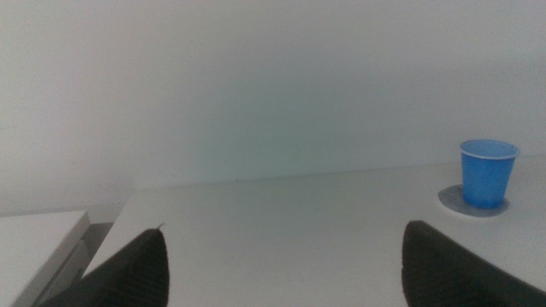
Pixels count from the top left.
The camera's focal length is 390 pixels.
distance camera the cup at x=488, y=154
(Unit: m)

0.524

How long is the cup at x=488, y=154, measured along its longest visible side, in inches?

3.7

